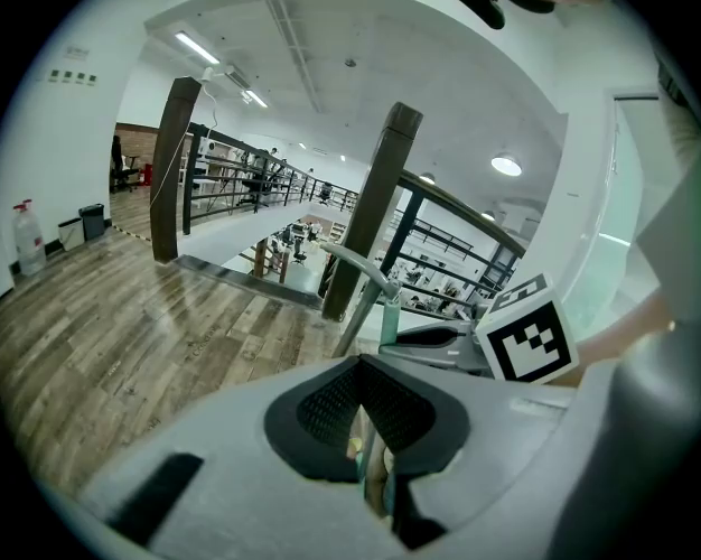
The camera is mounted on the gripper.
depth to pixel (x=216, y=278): 3.4 feet
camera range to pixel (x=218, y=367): 1.9 feet
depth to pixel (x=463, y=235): 19.6 feet
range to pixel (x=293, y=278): 18.6 feet
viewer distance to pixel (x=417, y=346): 0.6 feet
